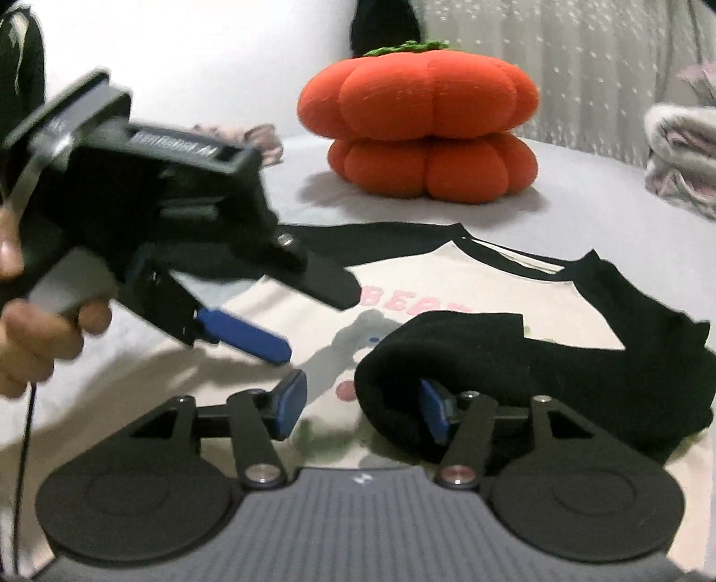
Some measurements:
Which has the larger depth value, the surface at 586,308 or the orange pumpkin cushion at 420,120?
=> The orange pumpkin cushion at 420,120.
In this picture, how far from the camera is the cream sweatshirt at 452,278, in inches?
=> Close to 11.0 in.
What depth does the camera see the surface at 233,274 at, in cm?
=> 30.6 cm from the camera.
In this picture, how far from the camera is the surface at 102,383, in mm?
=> Around 188 mm.
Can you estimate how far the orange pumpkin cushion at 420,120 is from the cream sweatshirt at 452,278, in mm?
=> Just about 214 mm.
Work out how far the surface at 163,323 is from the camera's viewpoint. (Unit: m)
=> Maybe 0.166 m.
